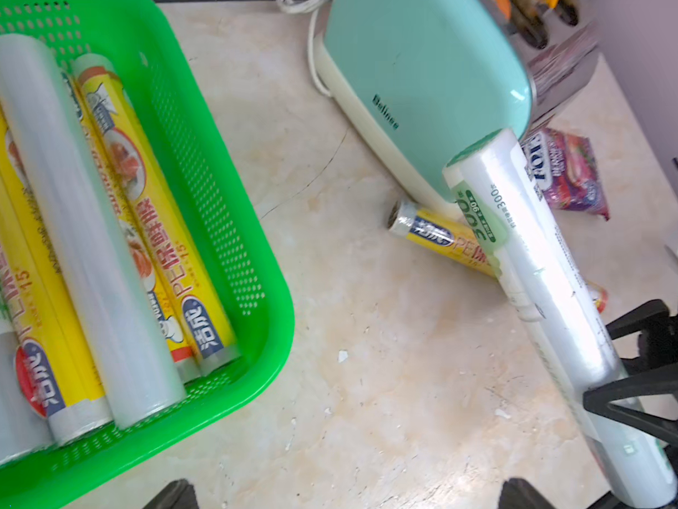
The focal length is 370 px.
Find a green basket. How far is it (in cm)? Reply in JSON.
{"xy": [86, 12], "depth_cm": 33.2}
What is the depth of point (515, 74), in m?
0.318
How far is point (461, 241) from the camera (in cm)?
43.9
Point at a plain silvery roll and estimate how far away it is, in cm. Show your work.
Position in the image: (126, 341)
Endpoints: (15, 34), (152, 413)
Span in pixels = sqrt((152 - 15)^2 + (413 - 34)^2) = 403 px
Physical span ≈ 29.9 cm
Distance from the camera = focal length * physical span / span in pixels = 370 * 29.9 / 403 = 27.5 cm
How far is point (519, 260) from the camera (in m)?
0.248
